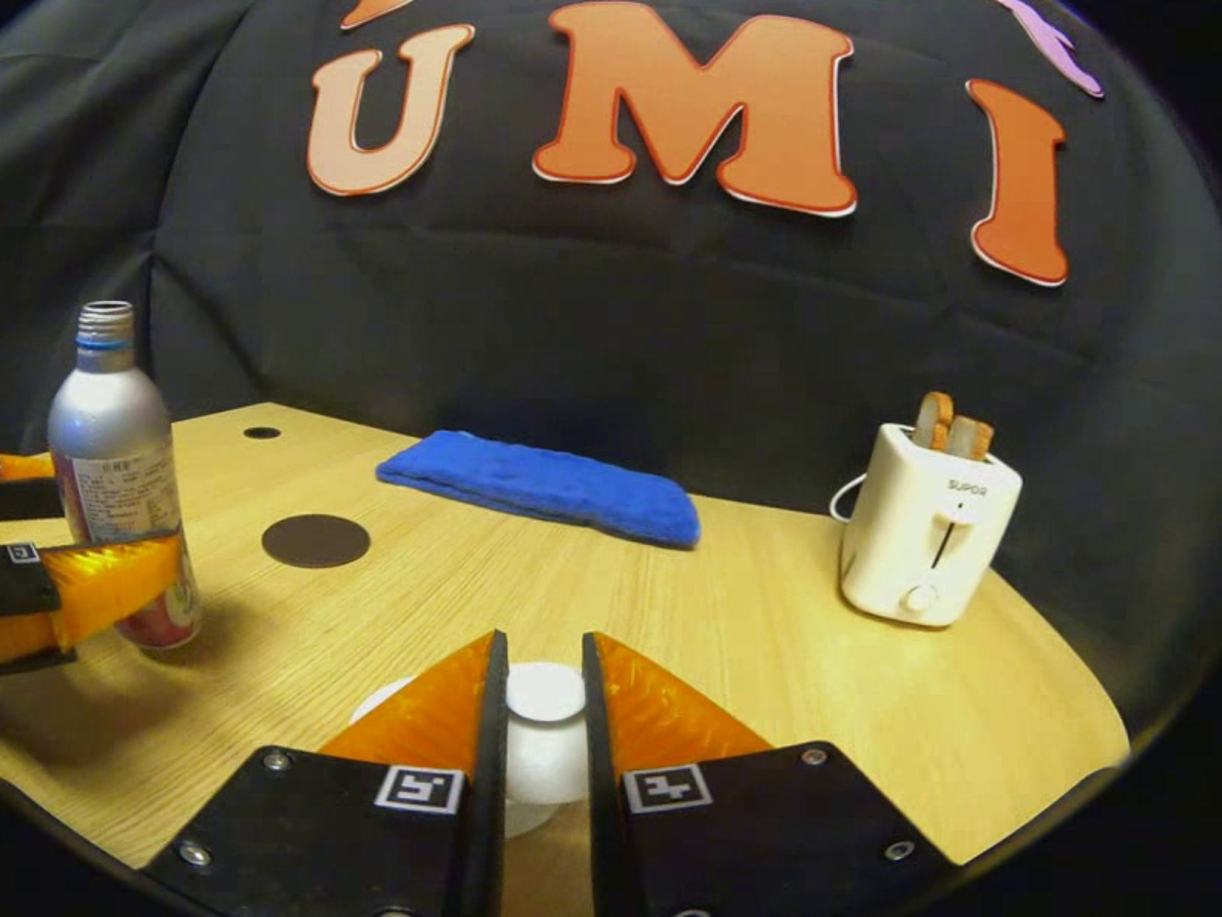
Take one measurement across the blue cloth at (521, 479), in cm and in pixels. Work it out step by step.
True size ≈ 35.7 cm
Edge pixels: (399, 453), (697, 518)
Apparent size = √((697 − 399)² + (518 − 453)²) = 305 px
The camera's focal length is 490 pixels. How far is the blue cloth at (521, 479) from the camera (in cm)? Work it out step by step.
Depth = focal length × true size ÷ apparent size = 490 × 35.7 ÷ 305 = 57.4 cm
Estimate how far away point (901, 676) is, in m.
0.246
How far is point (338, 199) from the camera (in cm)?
60.4
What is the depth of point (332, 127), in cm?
56.7
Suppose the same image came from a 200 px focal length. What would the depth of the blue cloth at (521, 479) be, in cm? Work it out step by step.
Depth = focal length × true size ÷ apparent size = 200 × 35.7 ÷ 305 = 23.4 cm
